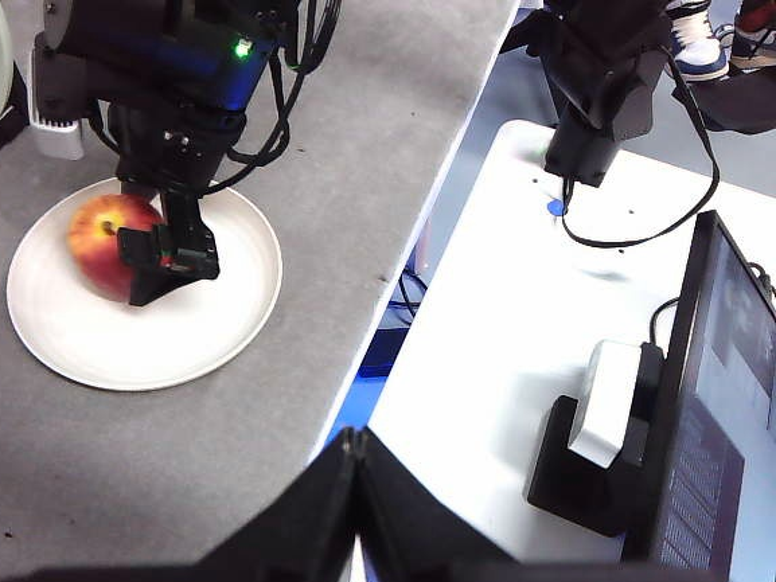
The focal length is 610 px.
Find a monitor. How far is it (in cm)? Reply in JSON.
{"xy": [705, 507], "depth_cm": 33.3}
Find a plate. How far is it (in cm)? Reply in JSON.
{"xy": [105, 343], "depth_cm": 45.7}
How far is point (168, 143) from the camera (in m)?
0.368
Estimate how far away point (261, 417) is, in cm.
44.1
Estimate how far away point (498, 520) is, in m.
0.425
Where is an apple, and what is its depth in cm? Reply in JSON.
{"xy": [96, 222], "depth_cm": 43.7}
